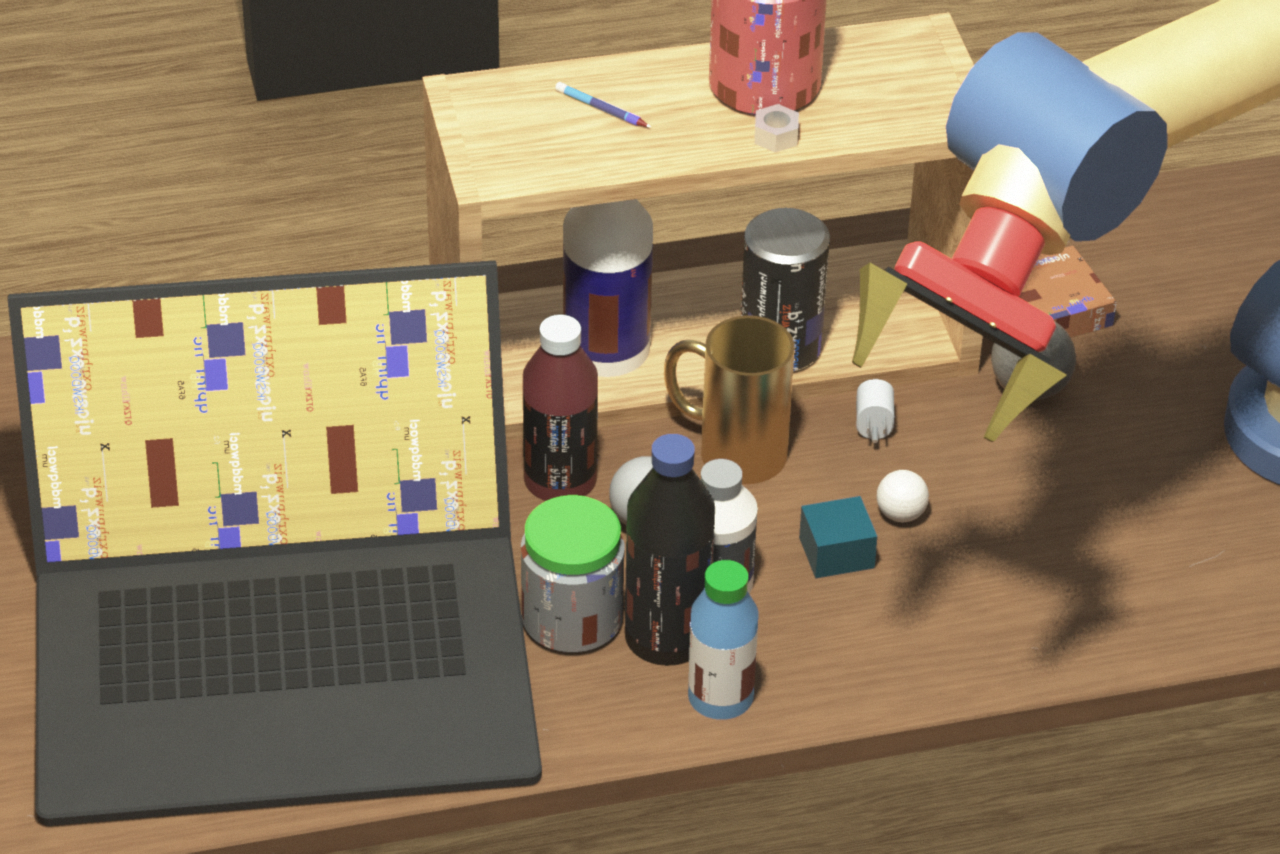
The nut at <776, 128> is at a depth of eight feet.
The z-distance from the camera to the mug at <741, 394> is eight feet.
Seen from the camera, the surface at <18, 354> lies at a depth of eight feet.
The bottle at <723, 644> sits eight feet from the camera.
